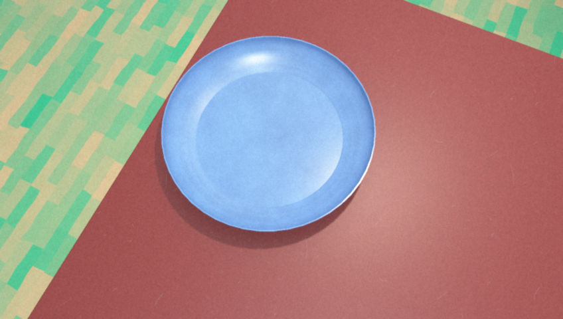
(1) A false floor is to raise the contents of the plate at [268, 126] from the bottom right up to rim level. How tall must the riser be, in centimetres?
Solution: Around 2.5 centimetres
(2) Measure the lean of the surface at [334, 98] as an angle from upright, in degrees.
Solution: Around 67°
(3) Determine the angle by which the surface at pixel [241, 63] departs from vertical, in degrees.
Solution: Around 62°
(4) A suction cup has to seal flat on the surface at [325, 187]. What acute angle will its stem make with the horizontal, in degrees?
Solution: Around 67°
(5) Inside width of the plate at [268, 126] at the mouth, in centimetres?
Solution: Around 22.2 centimetres
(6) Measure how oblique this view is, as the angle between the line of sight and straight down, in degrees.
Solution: Around 21°
